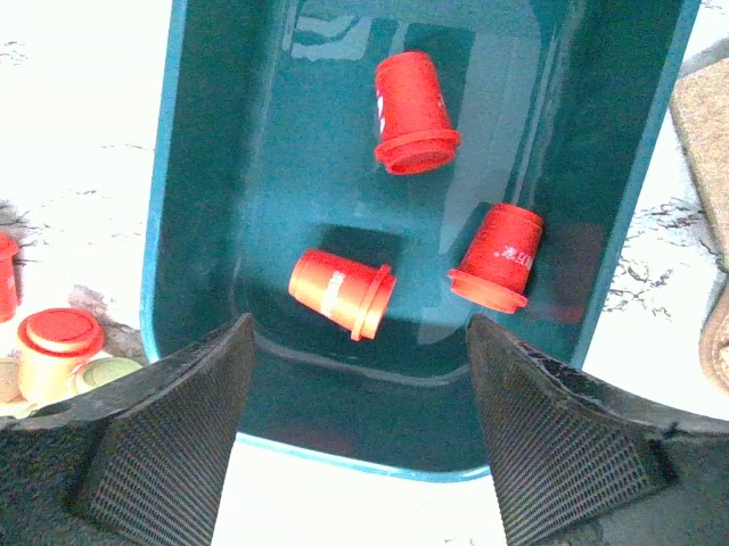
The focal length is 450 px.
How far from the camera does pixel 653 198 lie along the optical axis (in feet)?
0.697

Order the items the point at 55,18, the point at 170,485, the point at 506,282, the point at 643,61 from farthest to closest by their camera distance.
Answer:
the point at 55,18
the point at 506,282
the point at 643,61
the point at 170,485

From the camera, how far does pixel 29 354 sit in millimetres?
204

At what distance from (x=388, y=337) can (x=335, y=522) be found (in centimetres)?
11.7

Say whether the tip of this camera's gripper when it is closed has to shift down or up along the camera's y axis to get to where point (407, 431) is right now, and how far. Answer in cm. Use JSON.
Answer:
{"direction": "down", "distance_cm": 5.0}

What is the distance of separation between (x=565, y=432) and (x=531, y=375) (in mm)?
17

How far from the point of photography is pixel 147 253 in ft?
0.525

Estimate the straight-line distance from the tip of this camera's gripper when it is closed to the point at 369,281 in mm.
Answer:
50

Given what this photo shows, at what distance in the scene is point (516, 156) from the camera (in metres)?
0.207

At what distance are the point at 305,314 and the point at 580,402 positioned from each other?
6.42 inches

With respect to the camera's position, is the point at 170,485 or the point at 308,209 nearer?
the point at 170,485

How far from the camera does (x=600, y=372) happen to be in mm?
231

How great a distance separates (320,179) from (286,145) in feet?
0.074

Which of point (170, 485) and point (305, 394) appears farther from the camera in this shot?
point (305, 394)

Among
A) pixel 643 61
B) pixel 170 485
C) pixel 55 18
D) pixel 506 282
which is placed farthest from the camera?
pixel 55 18

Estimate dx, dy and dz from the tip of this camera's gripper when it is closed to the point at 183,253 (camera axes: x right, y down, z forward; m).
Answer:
(-0.067, -0.027, 0.029)

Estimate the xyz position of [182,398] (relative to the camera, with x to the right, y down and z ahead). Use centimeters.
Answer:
(-3.8, 2.5, 9.1)

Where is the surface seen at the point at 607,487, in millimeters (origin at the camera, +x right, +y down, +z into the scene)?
(35, 31, 64)

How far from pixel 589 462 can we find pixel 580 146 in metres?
0.151

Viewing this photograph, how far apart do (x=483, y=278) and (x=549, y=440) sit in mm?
111

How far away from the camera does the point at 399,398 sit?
0.221 metres

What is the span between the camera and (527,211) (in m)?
0.191

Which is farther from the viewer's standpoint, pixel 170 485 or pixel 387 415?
pixel 387 415

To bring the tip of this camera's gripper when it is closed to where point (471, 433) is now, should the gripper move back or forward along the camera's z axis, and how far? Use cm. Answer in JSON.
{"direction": "forward", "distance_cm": 4.1}

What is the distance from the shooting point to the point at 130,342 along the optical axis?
238 mm

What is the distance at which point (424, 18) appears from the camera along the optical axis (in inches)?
7.82

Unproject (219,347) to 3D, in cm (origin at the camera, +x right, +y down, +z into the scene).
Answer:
(-3.8, 1.8, 11.4)
